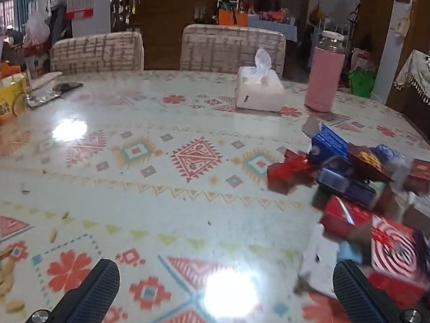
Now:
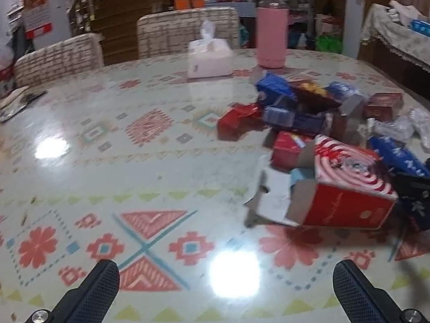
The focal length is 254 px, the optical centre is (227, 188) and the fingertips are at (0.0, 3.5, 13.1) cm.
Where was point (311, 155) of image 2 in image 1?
[366, 235]
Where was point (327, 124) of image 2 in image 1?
[376, 198]
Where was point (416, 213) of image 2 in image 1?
out of view
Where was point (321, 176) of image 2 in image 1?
[376, 263]
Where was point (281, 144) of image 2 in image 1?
[332, 209]
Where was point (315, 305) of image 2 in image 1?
out of view
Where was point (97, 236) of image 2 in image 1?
[140, 277]
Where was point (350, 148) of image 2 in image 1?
[398, 233]
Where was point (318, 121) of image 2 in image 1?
[371, 193]
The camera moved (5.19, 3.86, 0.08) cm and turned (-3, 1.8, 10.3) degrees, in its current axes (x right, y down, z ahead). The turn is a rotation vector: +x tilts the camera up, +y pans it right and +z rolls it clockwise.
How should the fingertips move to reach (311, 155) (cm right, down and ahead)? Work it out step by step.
Match in image 1: (366, 235)
Lens distortion: too large to triangulate
Depth ≈ 21.9 cm
Right of the camera ≈ 7.7 cm
Down from the camera ≈ -3.0 cm
From the fingertips = (right, down, depth) − fingertips = (7.7, -3.0, 21.9) − (0.0, 3.5, 13.1) = (7.7, -6.5, 8.8) cm
Would the fingertips close on that exact spot? no
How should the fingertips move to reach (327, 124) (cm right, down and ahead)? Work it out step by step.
Match in image 1: (376, 198)
Lens distortion: too large to triangulate
Depth ≈ 26.6 cm
Right of the camera ≈ 11.3 cm
Down from the camera ≈ -7.1 cm
From the fingertips = (right, down, depth) − fingertips = (11.3, -7.1, 26.6) − (0.0, 3.5, 13.1) = (11.3, -10.6, 13.5) cm
Would the fingertips close on that exact spot? no
